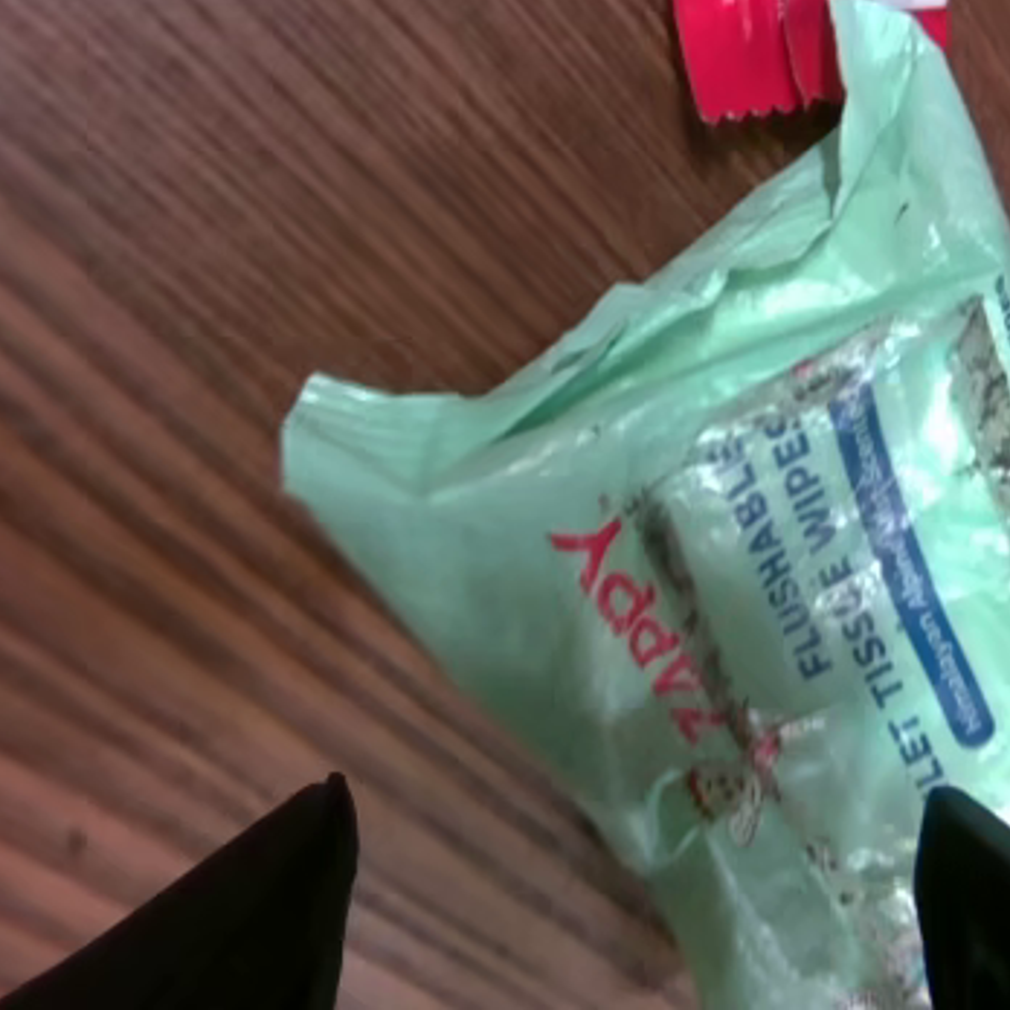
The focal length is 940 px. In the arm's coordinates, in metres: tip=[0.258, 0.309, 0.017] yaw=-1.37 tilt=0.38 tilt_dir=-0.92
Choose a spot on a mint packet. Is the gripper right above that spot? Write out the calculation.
Mint packet: pixel (732, 549)
Spot straight below the gripper: (622, 811)
Offset right in the image: about 0.010 m
Offset up in the image: about 0.030 m
Image right, in the arm's axes = (cos(yaw), sin(yaw)) = (cos(-1.37), sin(-1.37)) = (0.199, -0.980)
Image up, in the arm's axes = (-sin(yaw), cos(yaw)) = (0.980, 0.199)
Move = offset right * image right + offset up * image up = 0.010 * (0.199, -0.980) + 0.030 * (0.980, 0.199) = (0.031, -0.004) m
Goal = tip + move = (0.258, 0.309) + (0.031, -0.004) = (0.289, 0.305) m
Length of the move = sqrt(0.031^2 + (-0.004)^2) = 0.031 m
Lined up (within 0.02 m)? 0.031 >= 0.02, so no
